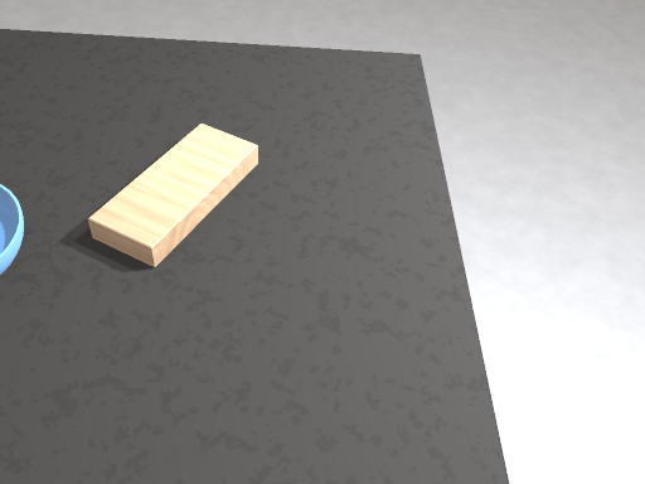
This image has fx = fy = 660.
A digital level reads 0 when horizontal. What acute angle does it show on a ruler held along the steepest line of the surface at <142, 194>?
About 0 degrees
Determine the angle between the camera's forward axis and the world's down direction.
About 45 degrees
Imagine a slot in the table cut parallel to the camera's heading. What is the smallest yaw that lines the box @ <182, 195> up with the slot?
About 24 degrees
